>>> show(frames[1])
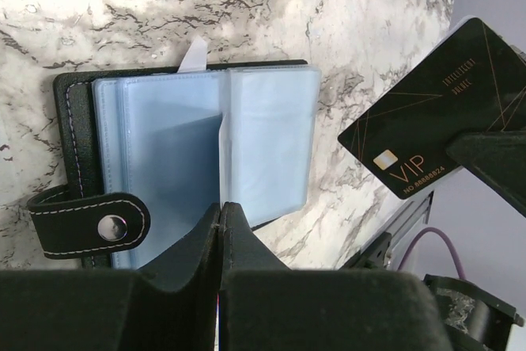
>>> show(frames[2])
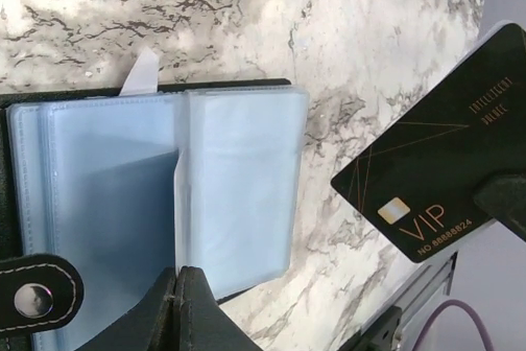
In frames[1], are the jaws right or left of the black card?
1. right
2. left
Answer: 2.
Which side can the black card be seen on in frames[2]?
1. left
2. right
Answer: 2.
